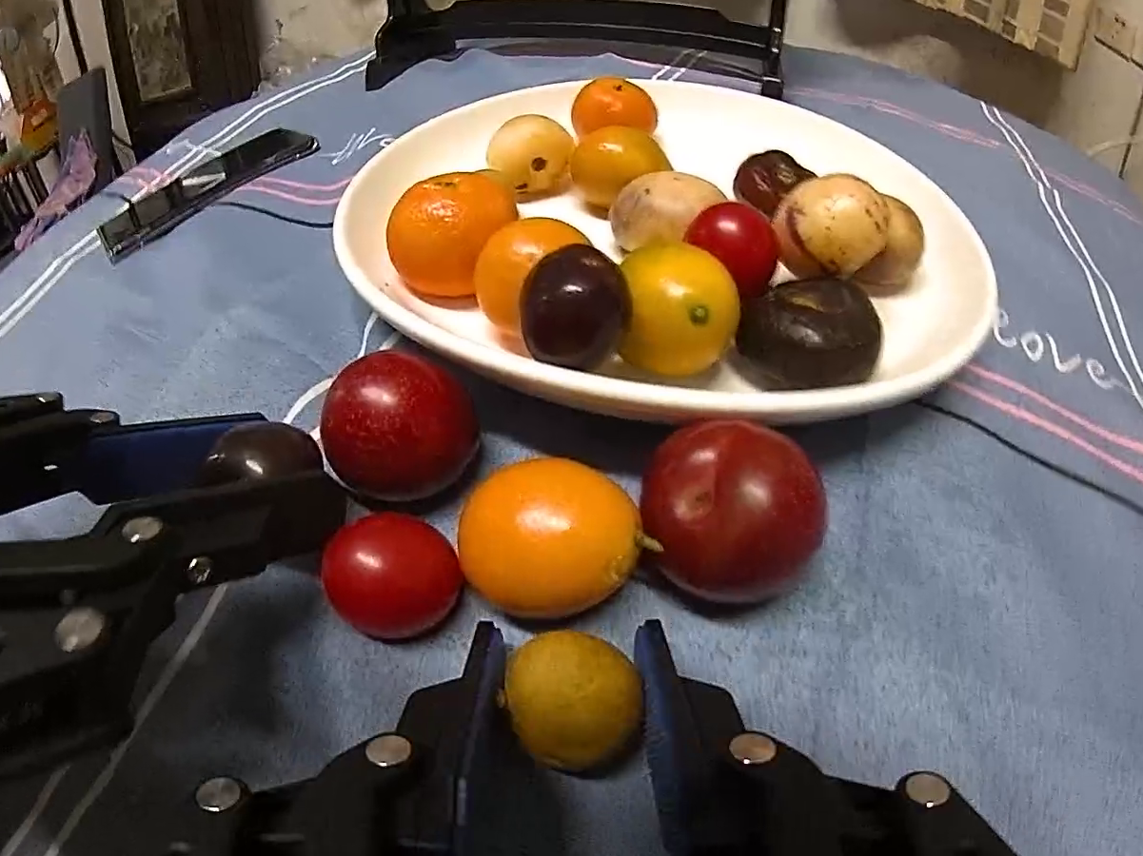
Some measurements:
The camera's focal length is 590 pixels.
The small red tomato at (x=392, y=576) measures 3 cm across.
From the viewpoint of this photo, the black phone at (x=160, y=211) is 27 cm away.
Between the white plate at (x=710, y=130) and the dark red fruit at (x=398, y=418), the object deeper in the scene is the white plate.
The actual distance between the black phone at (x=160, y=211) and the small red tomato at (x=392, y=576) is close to 33 cm.
